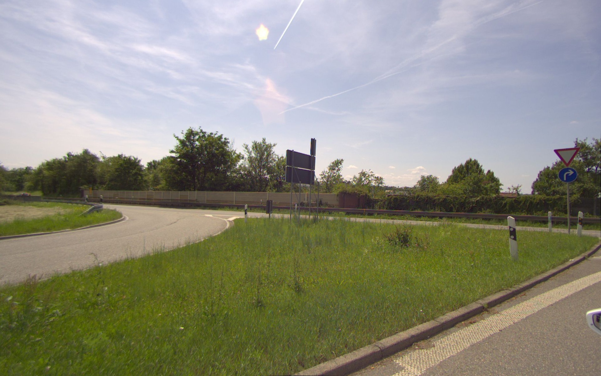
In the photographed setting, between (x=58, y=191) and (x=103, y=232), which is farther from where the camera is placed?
(x=58, y=191)

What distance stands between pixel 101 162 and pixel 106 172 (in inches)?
224

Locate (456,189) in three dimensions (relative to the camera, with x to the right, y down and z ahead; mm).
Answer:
(15532, -110, 31076)

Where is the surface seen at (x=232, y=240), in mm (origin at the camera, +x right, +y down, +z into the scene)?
(-2165, 1474, 9469)

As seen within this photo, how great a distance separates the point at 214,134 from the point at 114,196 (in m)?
20.1

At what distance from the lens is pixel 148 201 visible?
152 ft

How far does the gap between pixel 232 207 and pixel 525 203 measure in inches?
1091

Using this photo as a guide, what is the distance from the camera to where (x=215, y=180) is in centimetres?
4158

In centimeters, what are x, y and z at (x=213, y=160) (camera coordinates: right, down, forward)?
(-1216, -390, 4209)

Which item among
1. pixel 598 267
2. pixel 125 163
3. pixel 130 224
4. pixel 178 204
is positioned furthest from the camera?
pixel 125 163

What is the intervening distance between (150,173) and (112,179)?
6743mm

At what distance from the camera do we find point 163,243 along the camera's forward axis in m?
9.27

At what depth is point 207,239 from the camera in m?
9.41

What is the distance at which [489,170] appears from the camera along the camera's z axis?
45049mm

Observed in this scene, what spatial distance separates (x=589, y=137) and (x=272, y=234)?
37348 mm

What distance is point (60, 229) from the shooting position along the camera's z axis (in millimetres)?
11735

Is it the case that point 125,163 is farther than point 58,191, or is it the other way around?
point 58,191

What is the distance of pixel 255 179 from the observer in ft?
149

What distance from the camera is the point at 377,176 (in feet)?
120

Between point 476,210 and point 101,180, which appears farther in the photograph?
point 101,180

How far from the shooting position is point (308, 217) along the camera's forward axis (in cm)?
1517

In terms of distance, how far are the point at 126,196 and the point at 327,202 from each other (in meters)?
36.2

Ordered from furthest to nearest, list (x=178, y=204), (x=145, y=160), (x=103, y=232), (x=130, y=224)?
(x=145, y=160) → (x=178, y=204) → (x=130, y=224) → (x=103, y=232)
